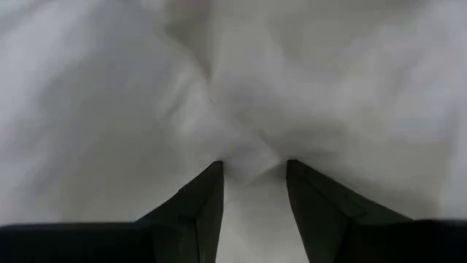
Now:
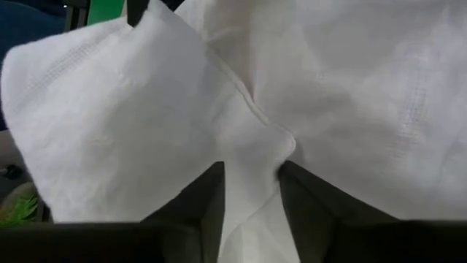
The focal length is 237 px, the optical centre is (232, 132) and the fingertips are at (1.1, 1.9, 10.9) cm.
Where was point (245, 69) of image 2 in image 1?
[203, 53]
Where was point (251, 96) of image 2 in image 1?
[208, 80]
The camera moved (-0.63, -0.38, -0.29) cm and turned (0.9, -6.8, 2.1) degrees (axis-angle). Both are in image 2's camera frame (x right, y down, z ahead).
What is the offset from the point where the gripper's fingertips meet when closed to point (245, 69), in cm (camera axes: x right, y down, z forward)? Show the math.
In image 1: (203, 53)
Lens distortion: small, but the parallax is too slight for a reliable depth
Estimated depth ≈ 13.4 cm
Right of the camera = (x - centre x) * depth / focal length = (245 - 232) * 13.4 / 237 = 0.7 cm
Down from the camera = (y - centre y) * depth / focal length = (69 - 132) * 13.4 / 237 = -3.6 cm
From the fingertips = (right, down, depth) - fingertips = (0.7, -3.6, 13.4) - (1.1, 1.9, 10.9) = (-0.4, -5.5, 2.5) cm
Would the fingertips close on that exact spot? no
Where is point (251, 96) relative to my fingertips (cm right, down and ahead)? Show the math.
In image 1: (208, 80)
Lens distortion: small, but the parallax is too slight for a reliable depth
Estimated depth ≈ 13.3 cm
Right of the camera = (x - centre x) * depth / focal length = (251 - 232) * 13.3 / 237 = 1.1 cm
Down from the camera = (y - centre y) * depth / focal length = (96 - 132) * 13.3 / 237 = -2.0 cm
From the fingertips = (right, down, depth) - fingertips = (1.1, -2.0, 13.3) - (1.1, 1.9, 10.9) = (0.0, -3.9, 2.4) cm
Would the fingertips close on that exact spot? no
